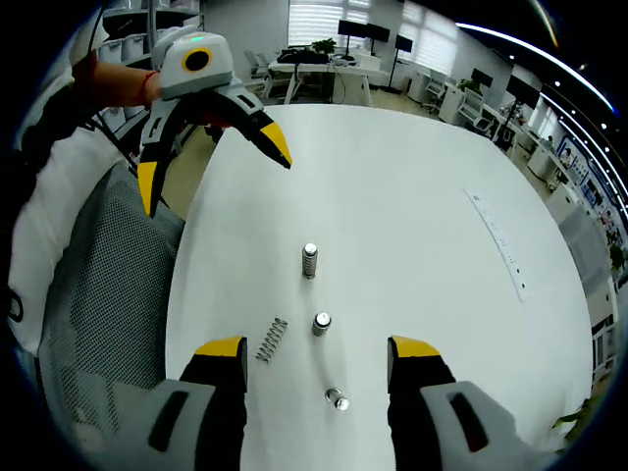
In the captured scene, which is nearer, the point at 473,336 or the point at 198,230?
the point at 473,336

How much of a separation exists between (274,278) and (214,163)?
1.007 ft

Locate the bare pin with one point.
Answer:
(336, 398)

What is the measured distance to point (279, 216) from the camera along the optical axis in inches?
11.98

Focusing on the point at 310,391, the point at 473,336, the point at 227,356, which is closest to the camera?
the point at 227,356

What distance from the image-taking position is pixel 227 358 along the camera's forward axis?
0.075m

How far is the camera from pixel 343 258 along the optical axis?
0.270 m

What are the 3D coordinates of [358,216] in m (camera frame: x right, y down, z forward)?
(0.062, -0.041, 0.313)

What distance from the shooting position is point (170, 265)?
0.876 feet

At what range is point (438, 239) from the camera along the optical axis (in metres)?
0.297

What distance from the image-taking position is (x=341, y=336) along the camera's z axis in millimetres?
213

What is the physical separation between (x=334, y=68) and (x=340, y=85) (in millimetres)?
811

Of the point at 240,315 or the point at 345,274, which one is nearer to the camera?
the point at 240,315

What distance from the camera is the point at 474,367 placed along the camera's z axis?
0.180 m

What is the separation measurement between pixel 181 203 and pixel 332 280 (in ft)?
5.095

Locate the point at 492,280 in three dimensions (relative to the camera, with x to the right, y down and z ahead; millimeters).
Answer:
(298, 64, 257)

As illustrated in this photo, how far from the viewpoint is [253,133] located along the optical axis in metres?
0.178

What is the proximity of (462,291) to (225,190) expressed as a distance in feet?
1.389
